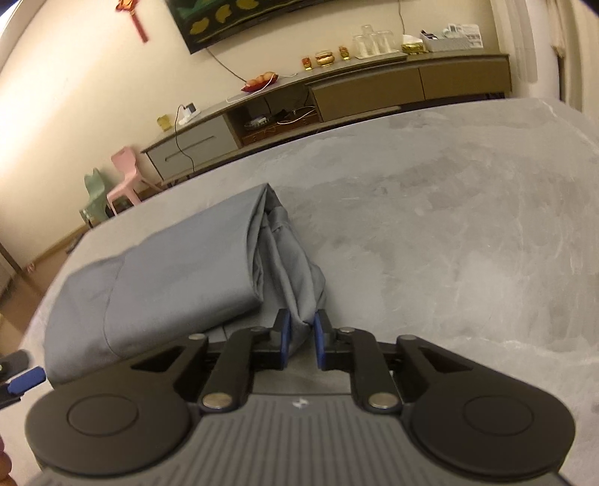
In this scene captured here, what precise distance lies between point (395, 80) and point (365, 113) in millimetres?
253

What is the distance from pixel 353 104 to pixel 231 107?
2.197ft

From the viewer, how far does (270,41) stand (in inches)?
52.30

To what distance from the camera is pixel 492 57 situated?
0.959 m

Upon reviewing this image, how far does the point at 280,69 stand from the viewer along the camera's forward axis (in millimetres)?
1466

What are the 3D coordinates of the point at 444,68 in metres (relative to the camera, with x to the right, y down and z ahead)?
(0.755, -0.980, 1.072)

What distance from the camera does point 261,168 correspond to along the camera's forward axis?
46.7 cm

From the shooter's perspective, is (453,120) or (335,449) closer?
(335,449)

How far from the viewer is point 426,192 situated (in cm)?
27.3

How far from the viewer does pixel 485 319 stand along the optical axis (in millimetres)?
158

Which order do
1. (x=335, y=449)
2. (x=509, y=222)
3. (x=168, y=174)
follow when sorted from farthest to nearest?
(x=168, y=174), (x=509, y=222), (x=335, y=449)

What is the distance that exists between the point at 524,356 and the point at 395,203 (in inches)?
7.78

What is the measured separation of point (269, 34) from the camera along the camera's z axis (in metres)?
1.292

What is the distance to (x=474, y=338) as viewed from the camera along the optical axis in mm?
152

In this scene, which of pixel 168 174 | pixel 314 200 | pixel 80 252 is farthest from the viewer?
pixel 168 174

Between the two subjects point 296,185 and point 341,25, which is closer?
point 296,185

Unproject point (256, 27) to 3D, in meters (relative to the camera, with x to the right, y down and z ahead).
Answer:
(-0.269, -1.382, 1.257)

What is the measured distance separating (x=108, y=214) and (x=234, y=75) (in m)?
1.578

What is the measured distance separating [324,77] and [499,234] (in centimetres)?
138.7

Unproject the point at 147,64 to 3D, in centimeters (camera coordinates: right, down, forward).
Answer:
(-105.7, -132.2, 137.2)

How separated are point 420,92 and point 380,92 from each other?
0.222m

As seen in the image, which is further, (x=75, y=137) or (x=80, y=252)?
(x=75, y=137)

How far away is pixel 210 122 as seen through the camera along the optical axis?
141.3cm
